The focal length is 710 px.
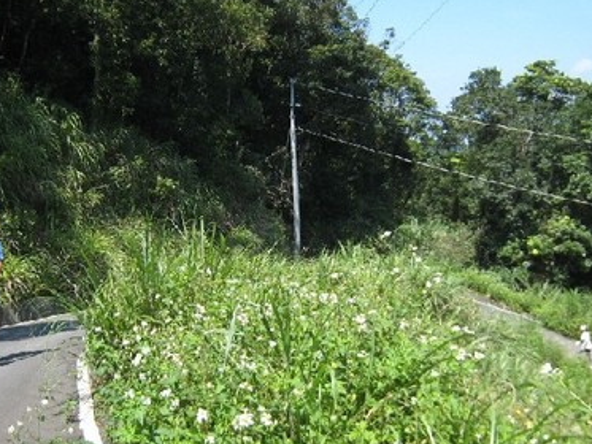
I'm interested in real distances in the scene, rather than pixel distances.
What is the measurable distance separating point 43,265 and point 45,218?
197cm

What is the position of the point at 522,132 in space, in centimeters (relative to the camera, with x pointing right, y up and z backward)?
(1245, 489, -3918)

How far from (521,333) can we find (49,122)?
12643mm

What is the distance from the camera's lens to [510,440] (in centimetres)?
327

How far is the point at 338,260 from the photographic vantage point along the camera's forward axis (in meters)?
10.3

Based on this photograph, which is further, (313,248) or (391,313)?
(313,248)

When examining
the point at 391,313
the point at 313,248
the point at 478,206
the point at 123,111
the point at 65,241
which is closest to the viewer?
the point at 391,313

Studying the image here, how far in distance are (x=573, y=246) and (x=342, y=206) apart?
11.5 metres

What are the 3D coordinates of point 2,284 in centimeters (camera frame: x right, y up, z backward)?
(-523, -112, -1272)

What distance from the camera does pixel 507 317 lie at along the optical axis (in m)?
9.97

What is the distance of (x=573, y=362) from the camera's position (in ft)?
36.1

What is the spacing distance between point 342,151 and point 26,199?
20926 mm

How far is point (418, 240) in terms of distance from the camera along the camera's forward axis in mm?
19720

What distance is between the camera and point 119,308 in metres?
7.67

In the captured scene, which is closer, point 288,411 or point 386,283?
point 288,411

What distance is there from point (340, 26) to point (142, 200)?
1674 cm

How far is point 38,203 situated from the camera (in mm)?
15682

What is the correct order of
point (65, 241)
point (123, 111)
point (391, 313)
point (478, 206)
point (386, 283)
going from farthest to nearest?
1. point (478, 206)
2. point (123, 111)
3. point (65, 241)
4. point (386, 283)
5. point (391, 313)

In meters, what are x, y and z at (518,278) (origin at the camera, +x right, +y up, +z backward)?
(11.33, -2.87, -35.89)

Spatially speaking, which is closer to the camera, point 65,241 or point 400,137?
point 65,241

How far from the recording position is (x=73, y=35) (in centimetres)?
2132

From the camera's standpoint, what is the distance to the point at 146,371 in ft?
17.8

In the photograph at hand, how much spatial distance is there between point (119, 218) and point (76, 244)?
3.74m
